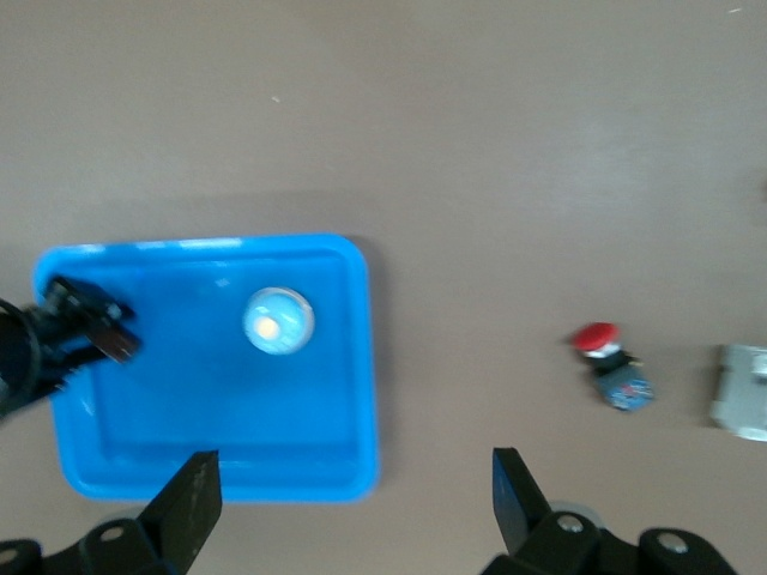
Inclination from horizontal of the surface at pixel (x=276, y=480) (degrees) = 58
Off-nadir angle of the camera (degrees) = 10
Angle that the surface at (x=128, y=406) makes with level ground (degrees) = 1
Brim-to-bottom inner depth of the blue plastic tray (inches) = 1.2
